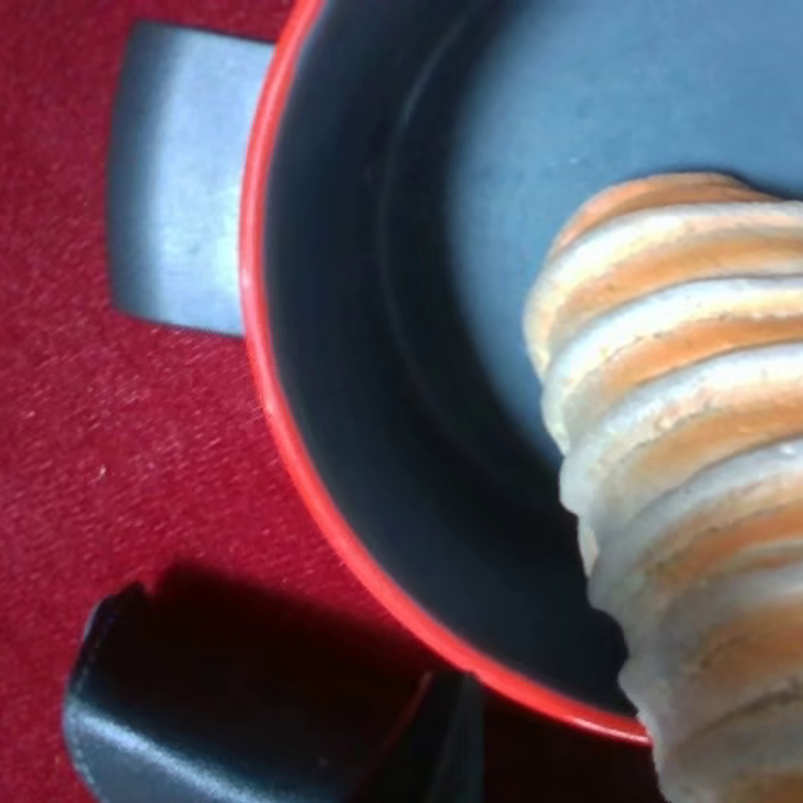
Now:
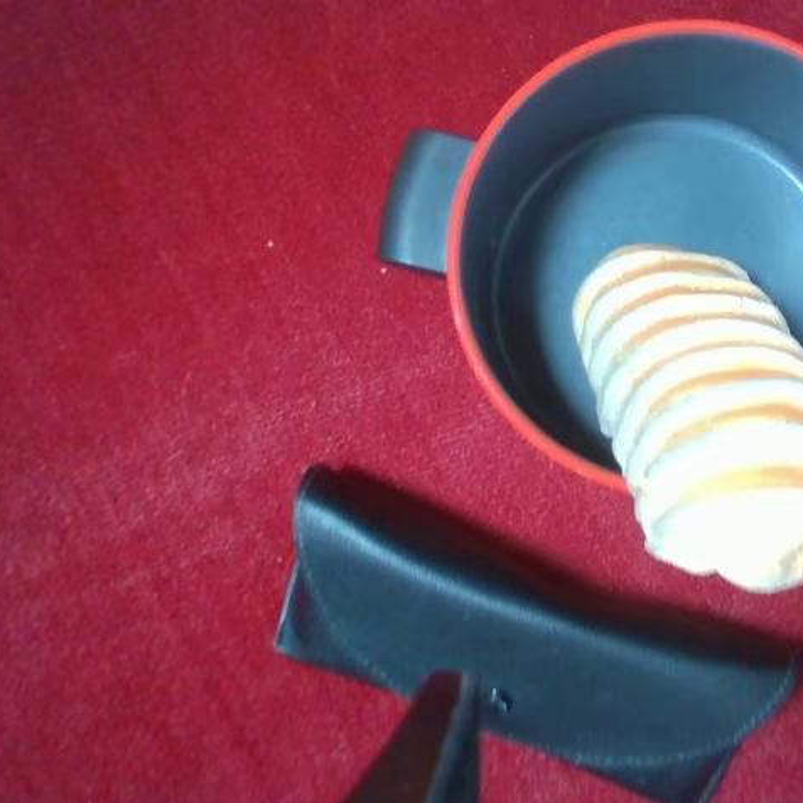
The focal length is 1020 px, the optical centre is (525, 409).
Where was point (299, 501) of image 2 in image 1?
[72, 700]
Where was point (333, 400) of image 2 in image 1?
[137, 457]
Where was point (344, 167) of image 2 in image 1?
[77, 36]
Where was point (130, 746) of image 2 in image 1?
out of view
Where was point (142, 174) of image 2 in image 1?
out of view
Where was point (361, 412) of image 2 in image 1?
[189, 472]
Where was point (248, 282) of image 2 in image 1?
out of view
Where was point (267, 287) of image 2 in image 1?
out of view
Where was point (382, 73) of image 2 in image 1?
out of view
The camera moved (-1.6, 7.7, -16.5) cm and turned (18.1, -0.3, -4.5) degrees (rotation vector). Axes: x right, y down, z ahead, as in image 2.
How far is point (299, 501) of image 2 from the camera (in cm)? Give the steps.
Match in image 1: (72, 700)
Lens distortion: small
With the camera's turn undone = (72, 700) rotated by (-18.1, 0.3, 4.5) degrees = (-29, 1050)
Disparity in y = 1050 - 501 = 549 px
Pixels from centre = 1050 - 409 = 641 px
Depth = (focal length · move down - pixels from centre · move ahead) / disparity = (1020 · 7.7 - 641 · (-16.5)) / 549 = (7854 - (-10576.5)) / 549 = 18430.5 / 549 = 33.6 cm
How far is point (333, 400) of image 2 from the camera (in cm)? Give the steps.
Match in image 1: (137, 457)
Lens distortion: small
With the camera's turn undone = (137, 457) rotated by (-18.1, 0.3, 4.5) degrees = (103, 762)
Disparity in y = 762 - 400 = 362 px
Pixels from centre = 762 - 409 = 353 px
Depth = (focal length · move down - pixels from centre · move ahead) / disparity = (1020 · 7.7 - 353 · (-16.5)) / 362 = (7854 - (-5824.5)) / 362 = 13678.5 / 362 = 37.8 cm
